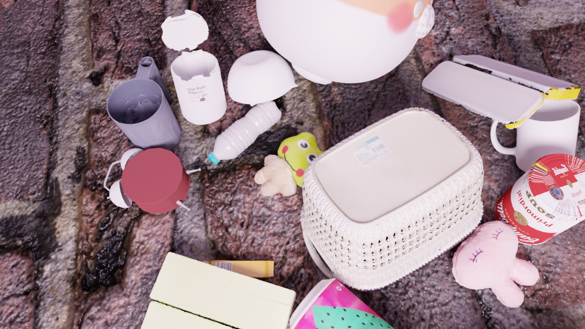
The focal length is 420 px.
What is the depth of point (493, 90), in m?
0.614
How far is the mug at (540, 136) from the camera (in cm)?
61.0
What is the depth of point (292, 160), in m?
0.620
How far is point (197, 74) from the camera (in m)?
0.617
